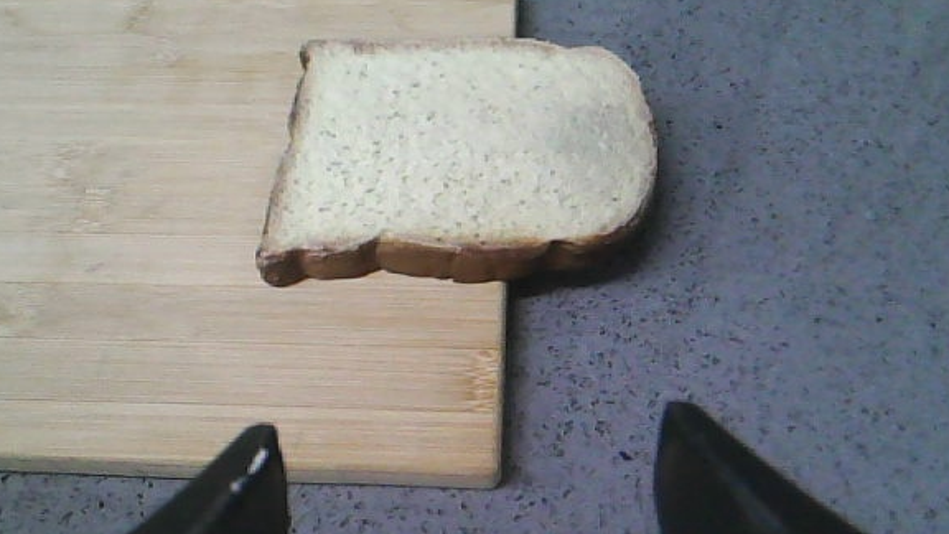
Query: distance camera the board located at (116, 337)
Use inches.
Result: The board located at (116, 337) is at a depth of 11.0 in.
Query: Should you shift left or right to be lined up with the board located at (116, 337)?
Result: With respect to the fingers, the board located at (116, 337) is located on the left.
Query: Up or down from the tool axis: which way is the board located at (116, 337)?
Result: For pointing at the board located at (116, 337), the required vertical shift in the gripper frame is down.
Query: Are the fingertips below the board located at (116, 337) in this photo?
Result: Yes.
